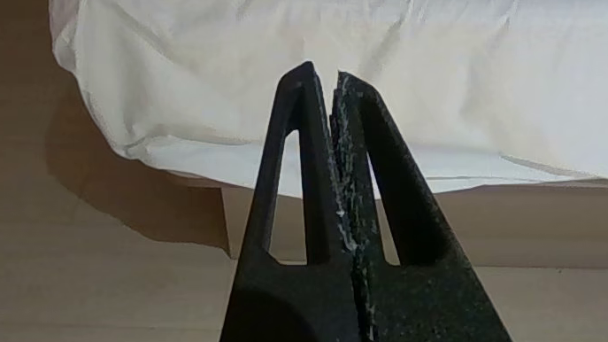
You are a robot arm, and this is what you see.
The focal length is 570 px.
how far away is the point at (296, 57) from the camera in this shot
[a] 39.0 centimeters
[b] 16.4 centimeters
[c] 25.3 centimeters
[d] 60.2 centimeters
[d]
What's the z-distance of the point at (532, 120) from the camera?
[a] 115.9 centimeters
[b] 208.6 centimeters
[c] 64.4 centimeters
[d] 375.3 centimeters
[c]
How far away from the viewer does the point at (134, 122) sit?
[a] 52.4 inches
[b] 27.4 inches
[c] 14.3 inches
[b]
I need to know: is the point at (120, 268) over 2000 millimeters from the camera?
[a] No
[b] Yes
[a]
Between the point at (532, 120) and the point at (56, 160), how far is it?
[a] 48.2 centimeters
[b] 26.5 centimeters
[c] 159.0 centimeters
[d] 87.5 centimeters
[d]
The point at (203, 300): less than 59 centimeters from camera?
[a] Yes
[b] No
[b]
